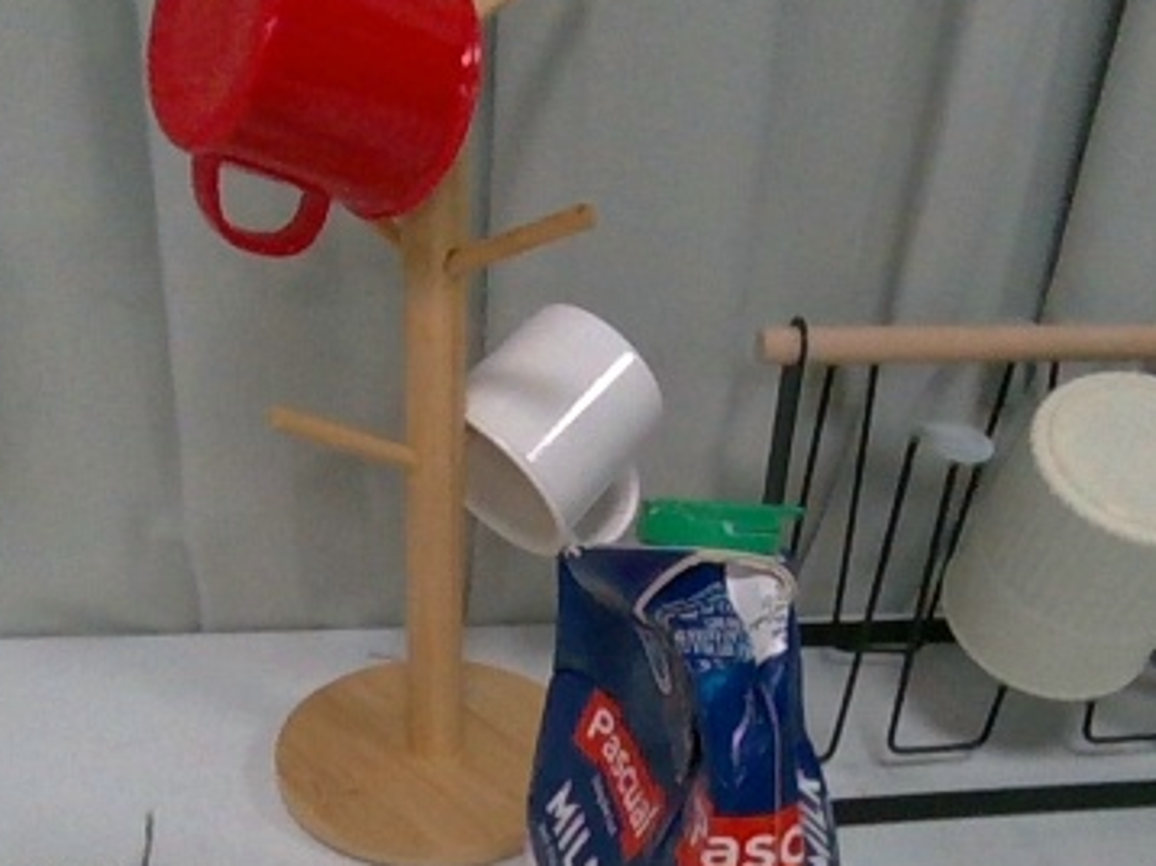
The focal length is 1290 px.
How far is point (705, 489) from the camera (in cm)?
56.7
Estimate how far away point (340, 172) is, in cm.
36.3
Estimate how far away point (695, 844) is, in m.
0.246
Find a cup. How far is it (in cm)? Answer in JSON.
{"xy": [314, 63], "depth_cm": 33.5}
